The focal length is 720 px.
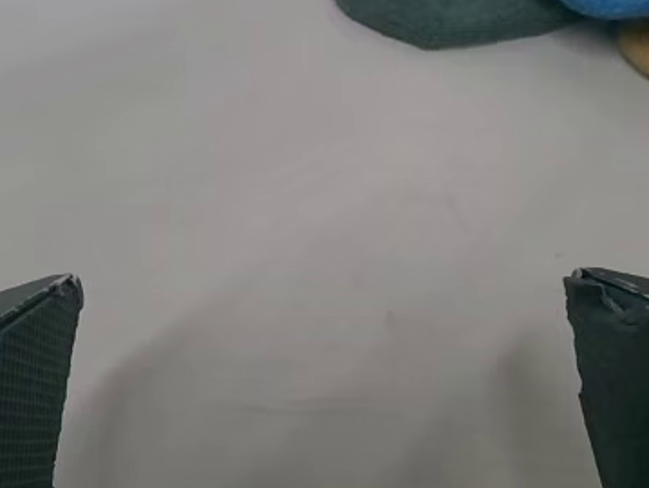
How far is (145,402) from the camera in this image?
0.424 ft

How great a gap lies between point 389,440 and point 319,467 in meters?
0.013

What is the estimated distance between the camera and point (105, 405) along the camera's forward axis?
128 millimetres

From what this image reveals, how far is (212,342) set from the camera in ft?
0.459

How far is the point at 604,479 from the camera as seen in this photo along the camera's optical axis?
9.2 cm

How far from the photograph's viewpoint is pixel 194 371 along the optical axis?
0.135 metres

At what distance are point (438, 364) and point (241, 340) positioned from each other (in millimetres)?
38

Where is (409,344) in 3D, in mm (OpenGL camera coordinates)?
(16, -19, -142)

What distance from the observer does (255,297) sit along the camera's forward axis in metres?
0.148

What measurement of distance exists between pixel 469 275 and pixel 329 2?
122 millimetres

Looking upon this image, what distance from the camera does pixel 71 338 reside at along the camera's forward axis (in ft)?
0.320

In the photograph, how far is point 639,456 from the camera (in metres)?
0.083

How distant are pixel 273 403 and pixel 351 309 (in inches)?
1.05

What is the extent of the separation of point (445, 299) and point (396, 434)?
3.3 cm

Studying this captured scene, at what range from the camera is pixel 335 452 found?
0.126 metres

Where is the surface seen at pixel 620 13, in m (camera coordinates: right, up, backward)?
(0.084, 0.066, -0.208)

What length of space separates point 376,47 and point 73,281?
14.5cm

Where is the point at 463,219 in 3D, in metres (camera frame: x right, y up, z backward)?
(0.031, 0.006, -0.167)
